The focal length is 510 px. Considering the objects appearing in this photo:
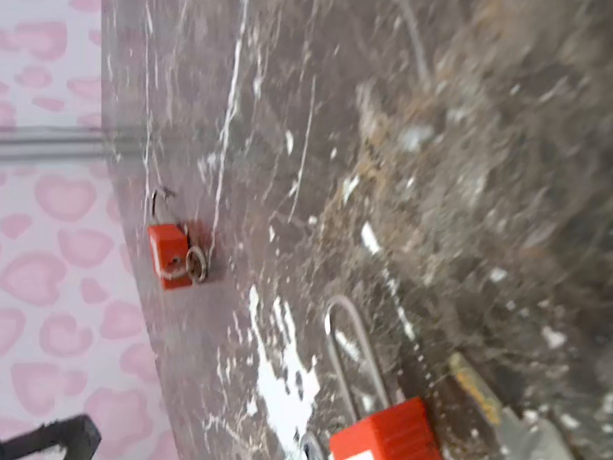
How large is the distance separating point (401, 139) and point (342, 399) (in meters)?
0.113

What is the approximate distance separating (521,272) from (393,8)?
0.079 m

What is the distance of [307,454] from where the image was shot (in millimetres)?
248

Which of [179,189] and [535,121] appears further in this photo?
[179,189]

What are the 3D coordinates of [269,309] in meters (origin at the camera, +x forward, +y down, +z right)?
(0.285, 0.040, -0.016)

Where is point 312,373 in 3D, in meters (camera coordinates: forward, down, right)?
(0.243, 0.063, 0.004)

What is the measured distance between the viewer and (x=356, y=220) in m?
0.182

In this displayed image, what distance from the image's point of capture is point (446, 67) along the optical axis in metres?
0.128

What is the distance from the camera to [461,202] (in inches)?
5.08

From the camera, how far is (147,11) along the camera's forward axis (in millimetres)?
436

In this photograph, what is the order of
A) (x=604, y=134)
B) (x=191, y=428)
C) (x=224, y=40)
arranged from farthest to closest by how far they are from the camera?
(x=191, y=428)
(x=224, y=40)
(x=604, y=134)

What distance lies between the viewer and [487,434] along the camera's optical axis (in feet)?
0.425

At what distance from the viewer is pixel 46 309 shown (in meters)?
0.817

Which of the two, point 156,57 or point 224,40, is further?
point 156,57

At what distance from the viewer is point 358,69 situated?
0.169m

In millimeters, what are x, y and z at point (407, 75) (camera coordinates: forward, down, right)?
(144, -40, 29)

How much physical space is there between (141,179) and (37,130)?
1.135ft

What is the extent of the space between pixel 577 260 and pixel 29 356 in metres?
0.816

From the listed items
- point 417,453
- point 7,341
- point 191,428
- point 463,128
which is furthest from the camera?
point 7,341

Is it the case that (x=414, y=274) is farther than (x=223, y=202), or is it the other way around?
(x=223, y=202)

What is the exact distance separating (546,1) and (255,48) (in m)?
0.167

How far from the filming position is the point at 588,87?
0.089 meters

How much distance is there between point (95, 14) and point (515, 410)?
69.3cm
